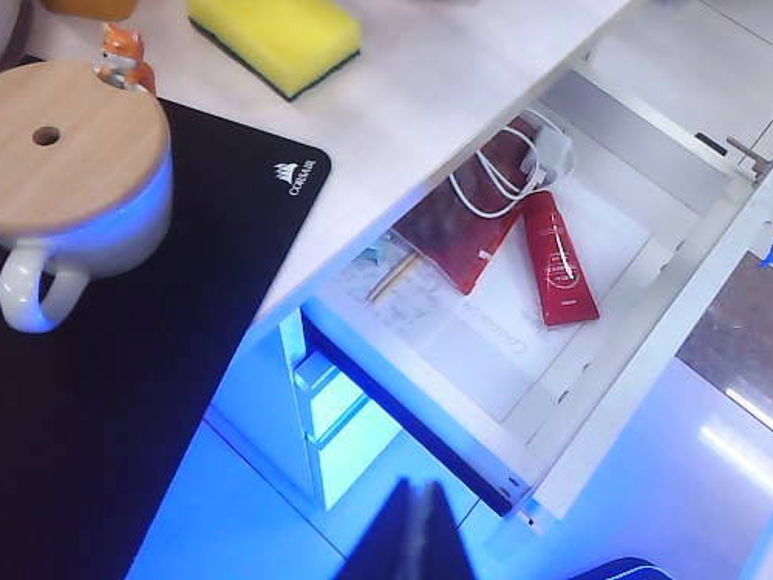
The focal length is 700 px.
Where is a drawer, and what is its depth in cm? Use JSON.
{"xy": [521, 406], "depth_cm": 52.8}
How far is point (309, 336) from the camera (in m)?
0.531
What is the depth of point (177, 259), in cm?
40.1
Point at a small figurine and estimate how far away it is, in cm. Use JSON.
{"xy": [122, 68], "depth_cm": 36.1}
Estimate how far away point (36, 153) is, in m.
0.332
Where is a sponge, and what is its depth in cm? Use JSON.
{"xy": [283, 31], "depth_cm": 47.1}
